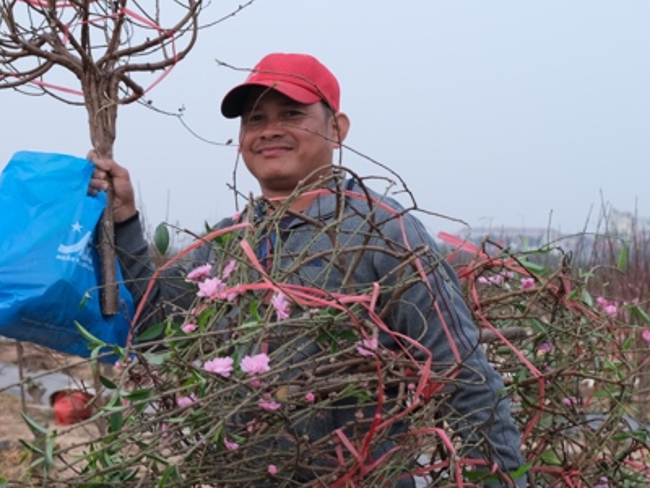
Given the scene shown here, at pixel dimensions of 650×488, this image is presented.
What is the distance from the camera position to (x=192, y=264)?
78.7 inches

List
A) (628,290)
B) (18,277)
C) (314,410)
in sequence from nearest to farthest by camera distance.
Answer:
1. (314,410)
2. (18,277)
3. (628,290)

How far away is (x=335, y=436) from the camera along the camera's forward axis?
1554 mm

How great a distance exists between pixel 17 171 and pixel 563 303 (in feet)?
3.35

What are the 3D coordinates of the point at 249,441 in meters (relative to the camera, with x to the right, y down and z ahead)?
(-0.11, 0.27, 1.51)

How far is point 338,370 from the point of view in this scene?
1575mm

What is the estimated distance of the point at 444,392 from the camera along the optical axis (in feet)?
5.36

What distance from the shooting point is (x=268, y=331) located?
1492mm

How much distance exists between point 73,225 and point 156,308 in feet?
0.73

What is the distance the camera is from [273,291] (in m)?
1.52

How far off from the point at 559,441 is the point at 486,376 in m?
0.34

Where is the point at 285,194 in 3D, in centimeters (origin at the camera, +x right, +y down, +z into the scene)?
(-8, -9, 206)

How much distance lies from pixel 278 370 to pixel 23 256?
2.25 feet

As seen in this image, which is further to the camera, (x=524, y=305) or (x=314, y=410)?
(x=524, y=305)

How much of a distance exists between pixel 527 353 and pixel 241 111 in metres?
0.71

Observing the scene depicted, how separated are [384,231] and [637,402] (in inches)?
28.6

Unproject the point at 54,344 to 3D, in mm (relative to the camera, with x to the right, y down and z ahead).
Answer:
(-491, 182, 1922)

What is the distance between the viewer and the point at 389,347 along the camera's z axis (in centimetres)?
165

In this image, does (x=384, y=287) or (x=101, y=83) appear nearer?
(x=384, y=287)

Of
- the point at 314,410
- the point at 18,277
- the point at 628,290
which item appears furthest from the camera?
the point at 628,290

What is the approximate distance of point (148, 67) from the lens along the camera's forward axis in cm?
217

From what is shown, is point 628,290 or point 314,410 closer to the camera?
point 314,410

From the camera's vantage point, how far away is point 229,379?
4.80 feet
